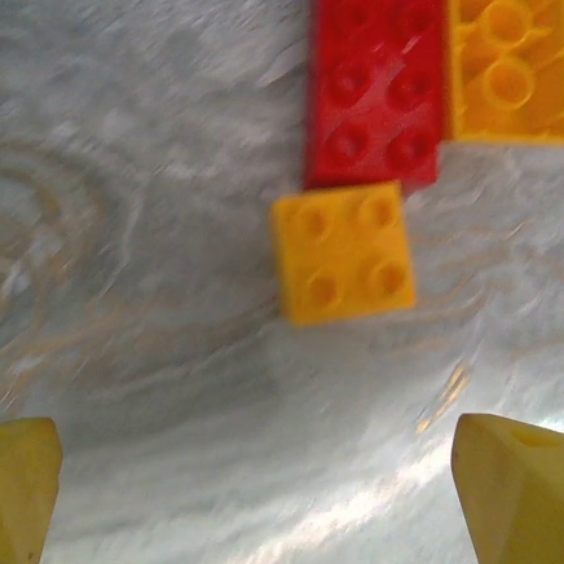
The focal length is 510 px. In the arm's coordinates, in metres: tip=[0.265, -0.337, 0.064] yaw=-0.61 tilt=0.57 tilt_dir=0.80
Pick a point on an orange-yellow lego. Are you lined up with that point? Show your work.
Orange-yellow lego: pixel (509, 26)
Going straight down, the gripper lands at: (238, 402)
Offset right in the picture ≈ 0.070 m
Offset up in the picture ≈ 0.098 m
Picture right, in the arm's axes = (cos(yaw), sin(yaw)) = (cos(-0.61), sin(-0.61)) = (0.820, -0.573)
Picture up, in the arm's axes = (-sin(yaw), cos(yaw)) = (0.573, 0.820)
Move = offset right × picture right + offset up × picture up = 0.070 × (0.820, -0.573) + 0.098 × (0.573, 0.820) = (0.114, 0.040) m
Goal = tip + move = (0.265, -0.337) + (0.114, 0.040) = (0.379, -0.297) m
Distance to move = √(0.114² + 0.040²) = 0.121 m
Lined up (within 0.02 m)? 0.121 ≥ 0.02, so no
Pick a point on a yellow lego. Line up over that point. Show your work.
Yellow lego: pixel (346, 267)
Going straight down, the gripper lands at: (238, 402)
Offset right in the picture ≈ 0.026 m
Offset up in the picture ≈ 0.035 m
Picture right, in the arm's axes = (cos(yaw), sin(yaw)) = (cos(-0.61), sin(-0.61)) = (0.820, -0.573)
Picture up, in the arm's axes = (-sin(yaw), cos(yaw)) = (0.573, 0.820)
Move = offset right × picture right + offset up × picture up = 0.026 × (0.820, -0.573) + 0.035 × (0.573, 0.820) = (0.041, 0.014) m
Goal = tip + move = (0.265, -0.337) + (0.041, 0.014) = (0.306, -0.323) m
Distance to move = √(0.041² + 0.014²) = 0.043 m
Already lined up (within 0.02 m)? 0.043 ≥ 0.02, so no
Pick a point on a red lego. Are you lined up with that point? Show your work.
Red lego: pixel (377, 58)
Going straight down, the gripper lands at: (238, 402)
Offset right in the picture ≈ 0.034 m
Offset up in the picture ≈ 0.087 m
Picture right, in the arm's axes = (cos(yaw), sin(yaw)) = (cos(-0.61), sin(-0.61)) = (0.820, -0.573)
Picture up, in the arm's axes = (-sin(yaw), cos(yaw)) = (0.573, 0.820)
Move = offset right × picture right + offset up × picture up = 0.034 × (0.820, -0.573) + 0.087 × (0.573, 0.820) = (0.078, 0.052) m
Goal = tip + move = (0.265, -0.337) + (0.078, 0.052) = (0.343, -0.285) m
Distance to move = √(0.078² + 0.052²) = 0.094 m
Lined up (within 0.02 m)? 0.094 ≥ 0.02, so no
